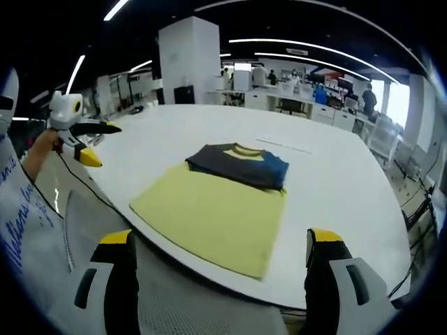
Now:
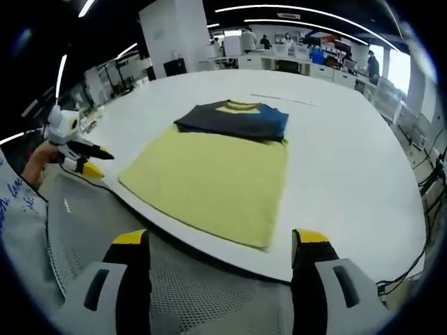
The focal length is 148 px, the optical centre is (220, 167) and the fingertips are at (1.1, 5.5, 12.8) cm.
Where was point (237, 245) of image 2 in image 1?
[237, 274]
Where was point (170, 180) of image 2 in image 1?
[180, 215]
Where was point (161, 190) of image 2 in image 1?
[171, 221]
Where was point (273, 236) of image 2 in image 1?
[268, 270]
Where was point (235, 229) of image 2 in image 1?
[235, 261]
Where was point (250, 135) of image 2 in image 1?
[253, 182]
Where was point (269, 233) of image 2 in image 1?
[264, 267]
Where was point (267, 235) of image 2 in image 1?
[262, 268]
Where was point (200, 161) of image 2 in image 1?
[208, 202]
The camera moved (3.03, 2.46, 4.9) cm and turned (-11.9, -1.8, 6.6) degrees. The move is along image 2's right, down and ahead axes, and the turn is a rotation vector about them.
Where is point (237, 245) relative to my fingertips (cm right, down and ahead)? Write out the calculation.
In image 1: (237, 274)
Lens distortion: too large to triangulate
Depth ≈ 19.2 cm
Right of the camera ≈ 2.5 cm
Down from the camera ≈ 11.2 cm
From the fingertips = (right, down, depth) − fingertips = (2.5, 11.2, 19.2) − (1.1, 5.5, 12.8) = (1.4, 5.7, 6.4) cm
Is that point where the fingertips would close? no
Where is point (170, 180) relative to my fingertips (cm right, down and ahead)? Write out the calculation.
In image 1: (180, 215)
Lens distortion: small
Without the rotation = (180, 215) rotated by (11.9, 1.8, -6.6) degrees = (190, 186)
Disparity in x = 190 − 170 = 20 px
Pixels from centre = 190 − 220 = -30 px
Depth = (focal length × move right − pixels from centre × move ahead) / disparity = (148 × 3.03 − (-30) × 4.9) / 20 = (448.44 − (-147)) / 20 = 595.44 / 20 = 29.8 cm
Right of the camera ≈ -10.6 cm
Down from the camera ≈ 2.6 cm
From the fingertips = (right, down, depth) − fingertips = (-10.6, 2.6, 29.8) − (1.1, 5.5, 12.8) = (-11.7, -2.9, 17.0) cm
Is that point where the fingertips would close? no
